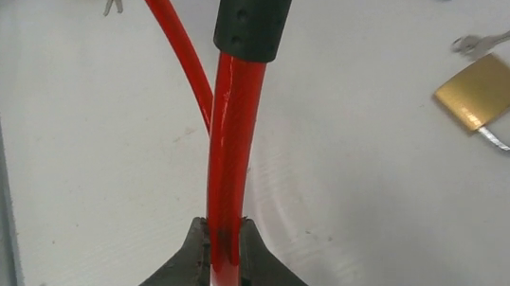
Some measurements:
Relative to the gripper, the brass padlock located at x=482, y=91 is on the right.
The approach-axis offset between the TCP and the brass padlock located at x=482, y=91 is 12.6 centimeters.
